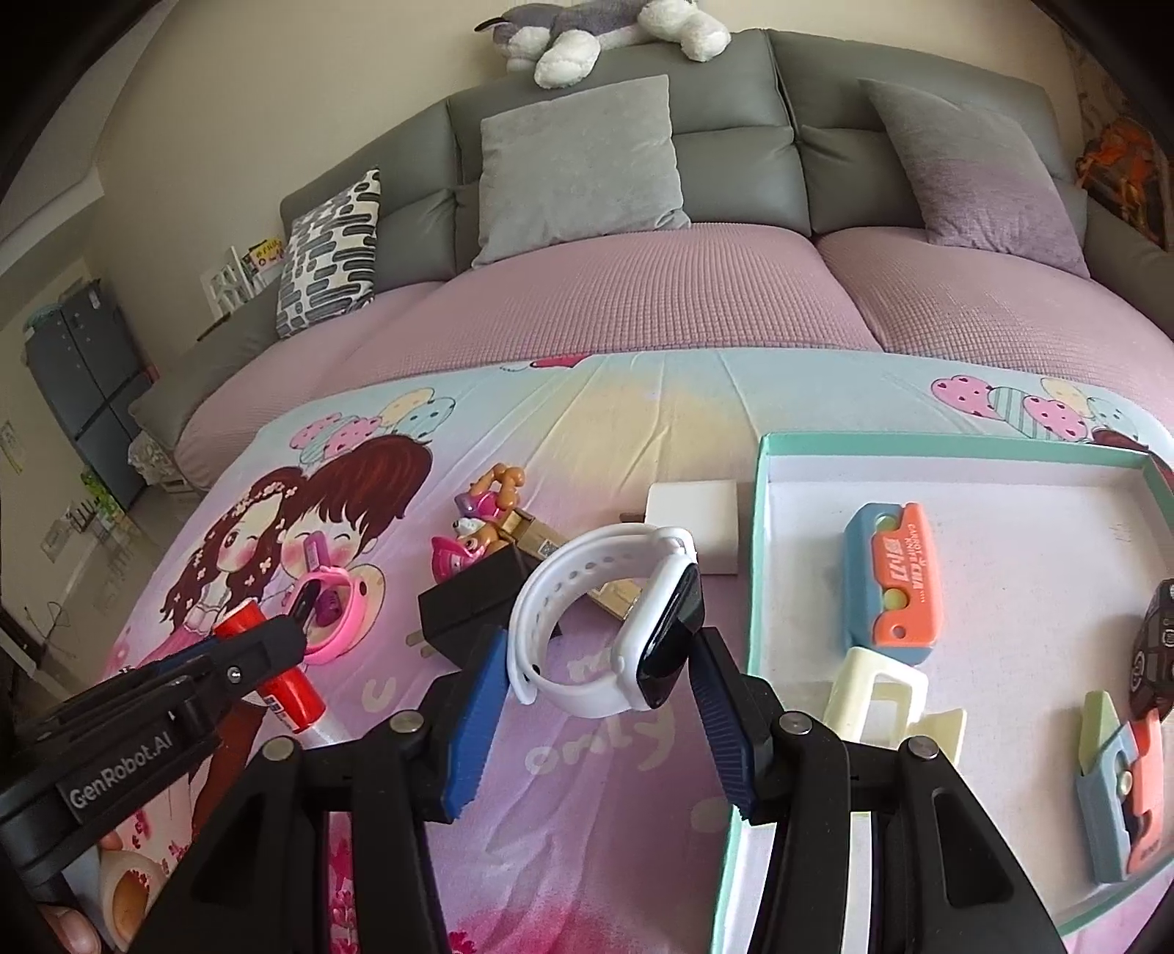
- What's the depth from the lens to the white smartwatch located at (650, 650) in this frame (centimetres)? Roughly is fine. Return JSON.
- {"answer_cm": 10}
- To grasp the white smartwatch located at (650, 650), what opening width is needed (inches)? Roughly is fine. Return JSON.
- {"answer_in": 2}
